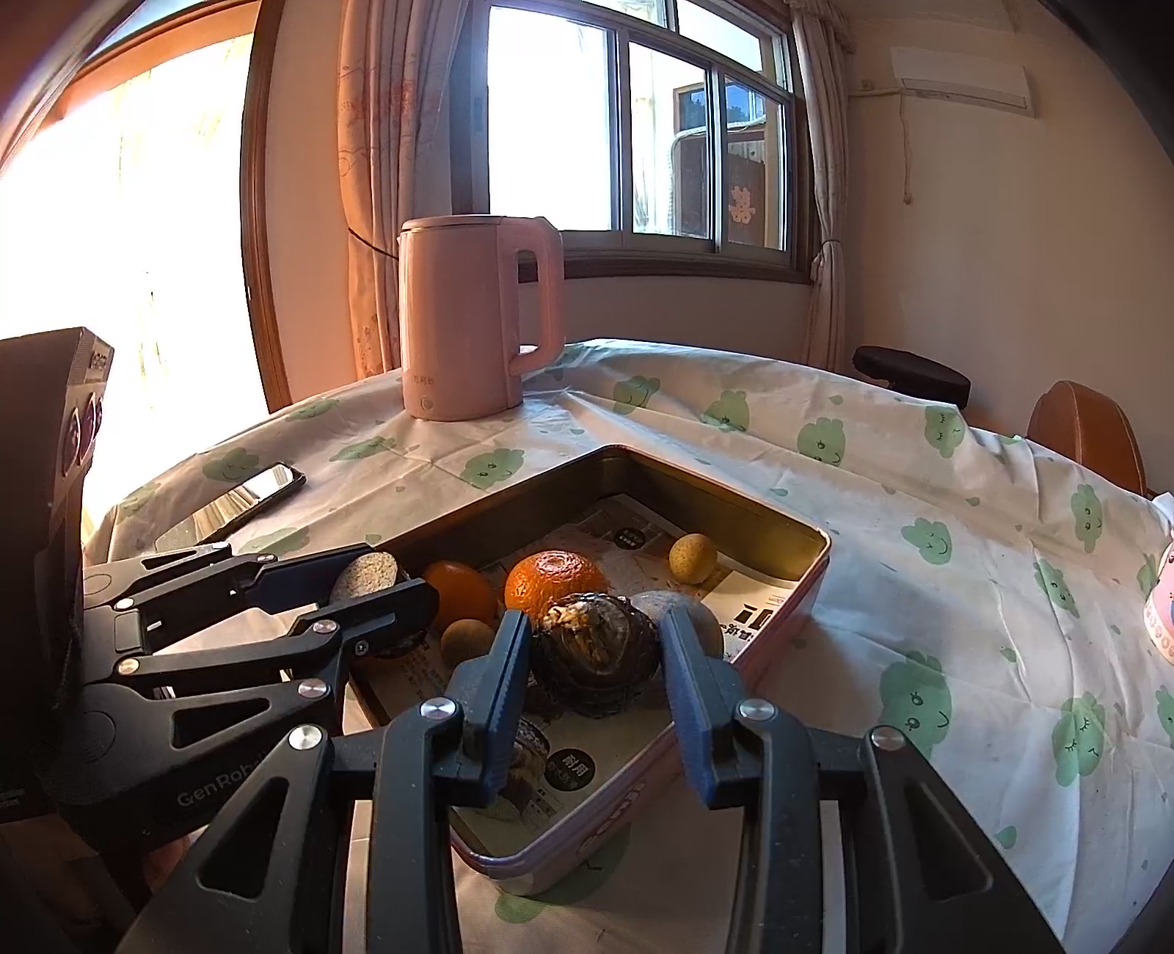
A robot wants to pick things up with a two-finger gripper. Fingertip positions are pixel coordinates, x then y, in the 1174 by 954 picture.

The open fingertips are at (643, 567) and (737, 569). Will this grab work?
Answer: No

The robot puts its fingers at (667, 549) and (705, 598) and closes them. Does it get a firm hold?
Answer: Yes

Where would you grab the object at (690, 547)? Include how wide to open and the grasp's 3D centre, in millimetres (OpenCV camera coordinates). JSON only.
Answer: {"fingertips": [[648, 546], [737, 597]], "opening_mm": 61, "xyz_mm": [52, 34, 232]}

